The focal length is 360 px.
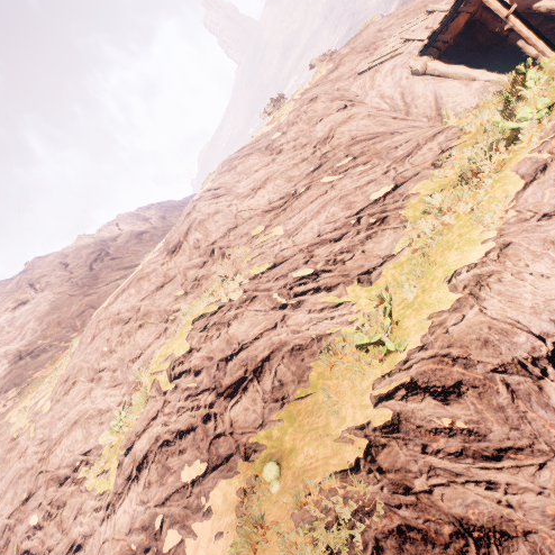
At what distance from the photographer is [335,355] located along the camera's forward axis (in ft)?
17.2

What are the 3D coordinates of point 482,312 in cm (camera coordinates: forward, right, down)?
(425, 228, 40)

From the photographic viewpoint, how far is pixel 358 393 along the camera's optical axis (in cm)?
460

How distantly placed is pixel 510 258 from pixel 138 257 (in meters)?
28.6

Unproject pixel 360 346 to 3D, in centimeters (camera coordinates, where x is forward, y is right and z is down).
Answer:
(501, 110, 94)

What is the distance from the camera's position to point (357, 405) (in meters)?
4.48

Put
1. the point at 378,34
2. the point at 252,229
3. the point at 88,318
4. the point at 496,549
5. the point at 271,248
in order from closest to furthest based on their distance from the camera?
1. the point at 496,549
2. the point at 271,248
3. the point at 252,229
4. the point at 378,34
5. the point at 88,318

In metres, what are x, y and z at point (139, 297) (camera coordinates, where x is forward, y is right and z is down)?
(11.77, -4.69, 0.66)

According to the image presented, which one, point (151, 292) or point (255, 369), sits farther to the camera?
point (151, 292)

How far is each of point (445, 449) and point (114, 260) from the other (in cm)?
3223

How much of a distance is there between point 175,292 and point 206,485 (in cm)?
645

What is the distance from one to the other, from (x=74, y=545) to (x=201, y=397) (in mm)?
4227

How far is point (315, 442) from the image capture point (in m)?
4.57

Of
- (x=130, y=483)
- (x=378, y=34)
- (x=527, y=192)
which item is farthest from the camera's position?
(x=378, y=34)

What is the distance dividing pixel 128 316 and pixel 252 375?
22.2 feet

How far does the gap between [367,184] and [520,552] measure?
7.19 meters

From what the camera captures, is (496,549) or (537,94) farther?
(537,94)

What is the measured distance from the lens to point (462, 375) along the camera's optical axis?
3952mm

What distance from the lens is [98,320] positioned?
12160 mm

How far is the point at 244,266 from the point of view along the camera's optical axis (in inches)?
351

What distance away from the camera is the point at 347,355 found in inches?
200

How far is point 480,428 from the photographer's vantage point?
12.2 feet

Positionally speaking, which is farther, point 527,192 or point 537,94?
point 537,94
